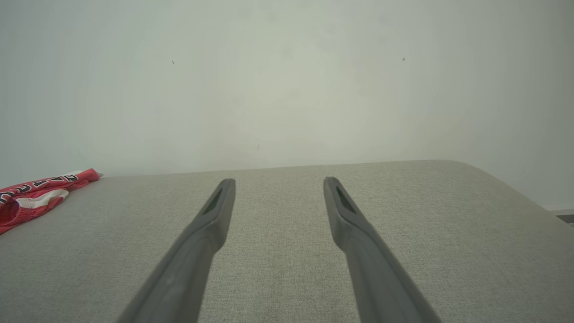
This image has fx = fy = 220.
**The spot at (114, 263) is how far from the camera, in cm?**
about 27.0 cm

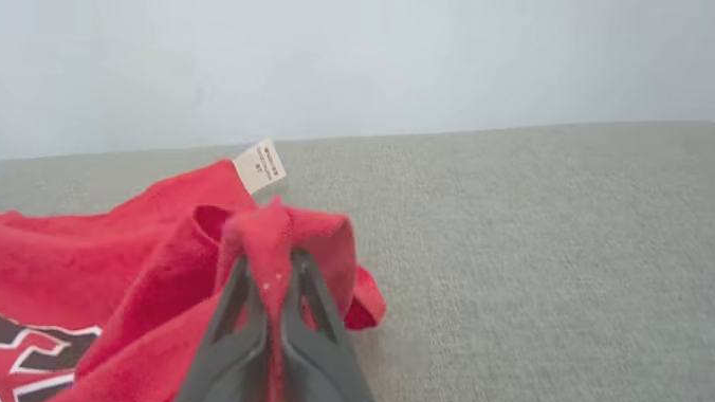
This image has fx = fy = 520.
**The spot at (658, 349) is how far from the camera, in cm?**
about 21.5 cm

